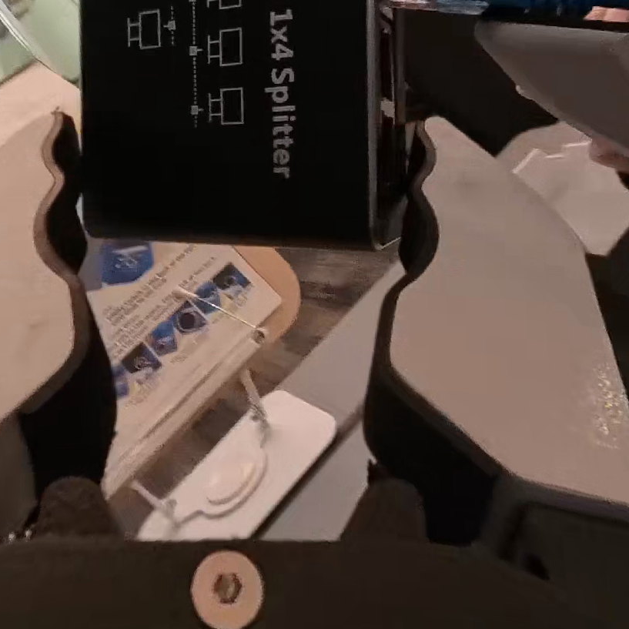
<question>Can you tell how far the grey table seen at (348, 379) is from the camera, in cm? Format: JSON</question>
<answer>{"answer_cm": 74.0}</answer>
<question>Give the depth of the black switch seen at (228, 37) relative to the camera. [cm] Format: JSON</question>
<answer>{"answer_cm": 10.3}</answer>
<question>What depth would a depth sensor at the camera report for the spot at (476, 396), in cm? Format: JSON</question>
<answer>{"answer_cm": 7.6}</answer>
<question>Can you tell me which is farther away, the spot at (83, 126) or the spot at (510, 419)? Format: JSON</question>
<answer>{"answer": "spot at (83, 126)"}</answer>
<question>What's the front-to-back distance from the spot at (375, 442) to the spot at (349, 440), relative to the camera, in cm? Format: JSON</question>
<answer>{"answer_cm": 57.6}</answer>
<question>Judging by depth only, is the spot at (21, 559) nearer to the viewer than the spot at (553, 88)? Format: JSON</question>
<answer>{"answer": true}</answer>
<question>Distance of the grey table seen at (348, 379) relative to the spot at (349, 440), in cm? Format: JSON</question>
<answer>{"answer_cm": 9.3}</answer>
